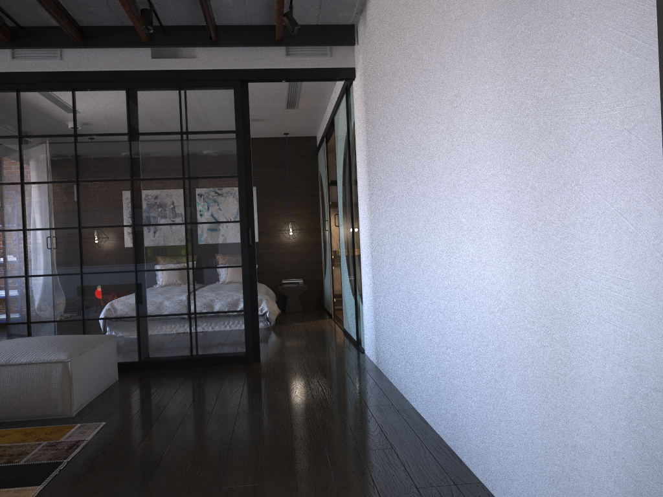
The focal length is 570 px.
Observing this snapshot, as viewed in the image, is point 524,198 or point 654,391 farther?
point 524,198

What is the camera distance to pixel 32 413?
11.0 ft

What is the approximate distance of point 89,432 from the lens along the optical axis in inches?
120

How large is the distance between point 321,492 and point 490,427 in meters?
0.68

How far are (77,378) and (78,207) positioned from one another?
1716mm

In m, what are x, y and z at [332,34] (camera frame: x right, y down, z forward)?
(0.01, -1.75, 4.61)

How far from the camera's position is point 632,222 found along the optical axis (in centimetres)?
121

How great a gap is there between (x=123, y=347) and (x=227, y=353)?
84 centimetres

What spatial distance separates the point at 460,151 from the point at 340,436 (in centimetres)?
149

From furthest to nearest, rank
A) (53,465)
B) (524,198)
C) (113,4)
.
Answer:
(113,4) → (53,465) → (524,198)

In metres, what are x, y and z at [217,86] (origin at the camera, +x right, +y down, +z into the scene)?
(-0.95, -1.38, 4.76)

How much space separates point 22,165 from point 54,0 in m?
1.39

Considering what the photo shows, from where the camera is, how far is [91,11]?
4171mm

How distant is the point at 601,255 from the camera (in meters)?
1.33

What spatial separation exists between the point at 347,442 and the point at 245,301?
2258mm

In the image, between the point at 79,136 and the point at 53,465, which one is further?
the point at 79,136

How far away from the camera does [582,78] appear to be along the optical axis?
1379 mm

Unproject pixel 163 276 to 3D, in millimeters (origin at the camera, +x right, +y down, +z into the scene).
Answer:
(-1383, 196, 4728)

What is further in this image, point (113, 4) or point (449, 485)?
point (113, 4)

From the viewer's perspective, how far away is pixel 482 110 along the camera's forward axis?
6.65 feet

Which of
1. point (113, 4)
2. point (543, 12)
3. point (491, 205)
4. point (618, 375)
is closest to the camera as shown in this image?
point (618, 375)

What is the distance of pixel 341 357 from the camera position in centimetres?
488

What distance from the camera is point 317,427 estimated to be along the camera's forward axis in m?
2.98
